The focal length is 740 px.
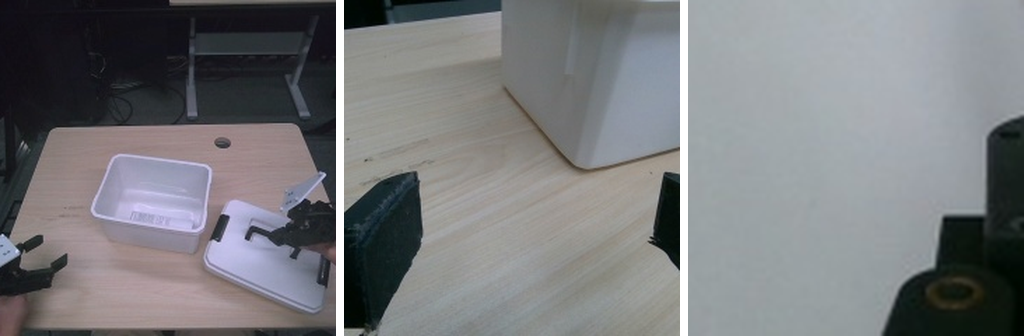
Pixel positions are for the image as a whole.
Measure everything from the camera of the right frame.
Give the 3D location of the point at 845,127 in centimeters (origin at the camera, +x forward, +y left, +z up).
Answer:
(12.9, 0.1, 0.7)

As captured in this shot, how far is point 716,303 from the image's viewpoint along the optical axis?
0.131 meters

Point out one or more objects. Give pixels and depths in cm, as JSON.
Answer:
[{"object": "lid", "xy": [818, 52], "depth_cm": 13.4}]

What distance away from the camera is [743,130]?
13.6cm

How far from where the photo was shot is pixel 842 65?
13.2cm

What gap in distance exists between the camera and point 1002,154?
0.091 m

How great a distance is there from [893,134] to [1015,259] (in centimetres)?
5.5

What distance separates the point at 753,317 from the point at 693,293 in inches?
0.46

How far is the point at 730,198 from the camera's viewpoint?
134 millimetres

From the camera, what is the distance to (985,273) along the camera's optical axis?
0.240 ft

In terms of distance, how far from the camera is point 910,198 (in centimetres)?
12.3

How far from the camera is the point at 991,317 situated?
6.7 cm

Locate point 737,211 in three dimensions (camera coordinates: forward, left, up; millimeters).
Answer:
(133, 19, -7)

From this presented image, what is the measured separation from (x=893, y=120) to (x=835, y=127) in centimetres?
1.0
